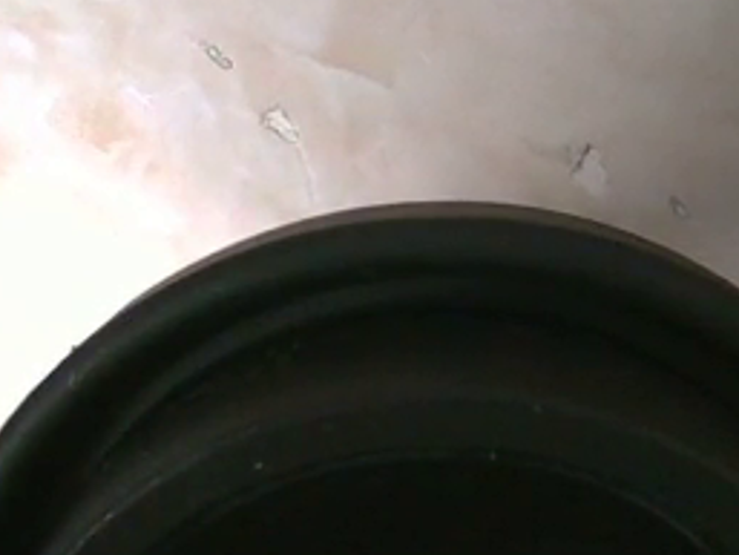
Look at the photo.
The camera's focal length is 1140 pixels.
far object the spot at pixel (27,280) vs the spot at pixel (171,363) = The spot at pixel (27,280)
the spot at pixel (12,335) depth estimate = 21.5 centimeters
deeper of the spot at pixel (251,93) and the spot at pixel (79,386) = The spot at pixel (251,93)
depth at the spot at pixel (559,530) = 7.5 centimeters
3D dist the spot at pixel (521,171) to the spot at pixel (12,335) = 9.9 centimeters
estimated depth of the spot at pixel (521,171) = 19.7 centimeters
d(the spot at pixel (79,386), the spot at pixel (27,280)) = 13.3 centimeters
